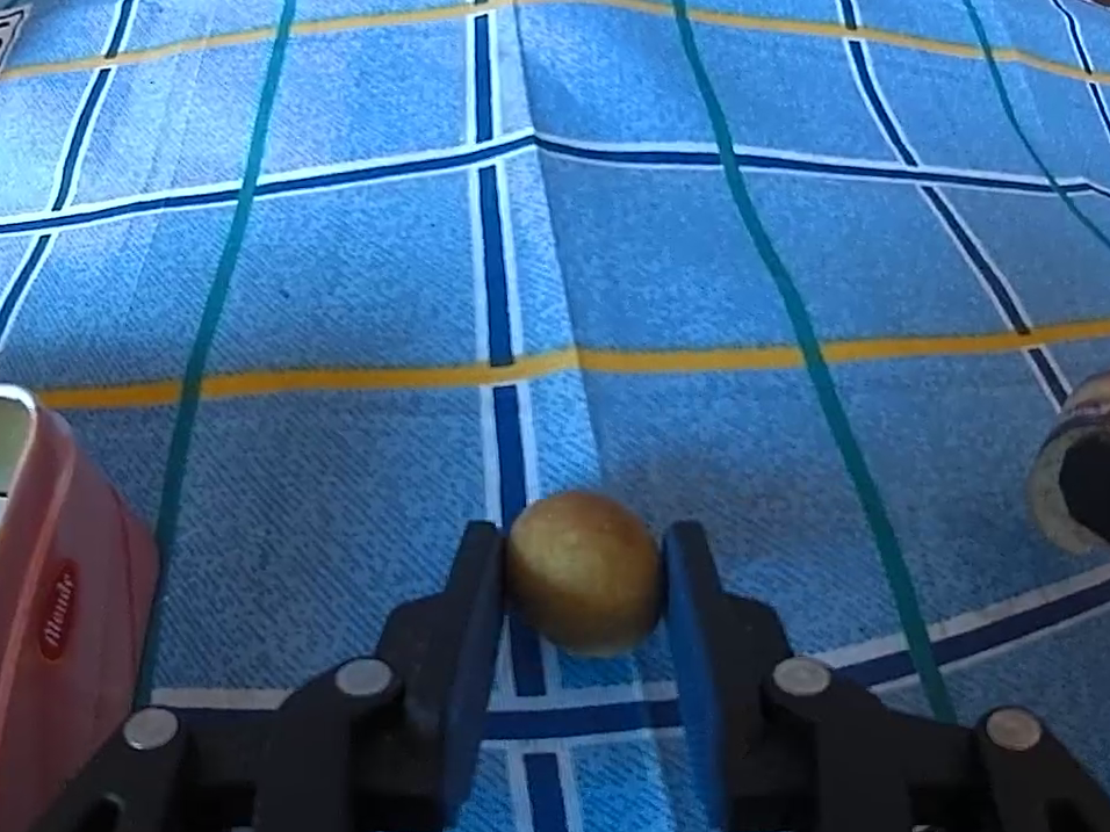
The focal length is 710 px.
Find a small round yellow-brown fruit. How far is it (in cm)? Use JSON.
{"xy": [579, 557], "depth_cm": 10.9}
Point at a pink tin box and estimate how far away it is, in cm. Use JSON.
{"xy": [51, 636], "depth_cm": 8.4}
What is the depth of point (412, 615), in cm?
9.4
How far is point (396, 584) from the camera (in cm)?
12.9
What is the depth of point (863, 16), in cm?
26.7
